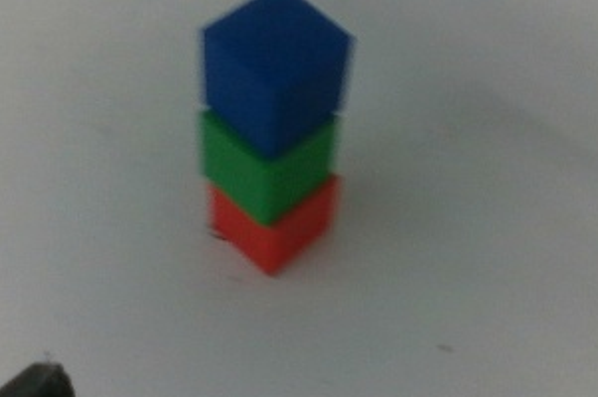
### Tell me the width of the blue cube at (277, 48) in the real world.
Looks like 68 millimeters.

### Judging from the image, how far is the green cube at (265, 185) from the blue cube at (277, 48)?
About 71 millimeters apart.

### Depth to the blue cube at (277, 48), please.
About 392 millimeters from the camera.

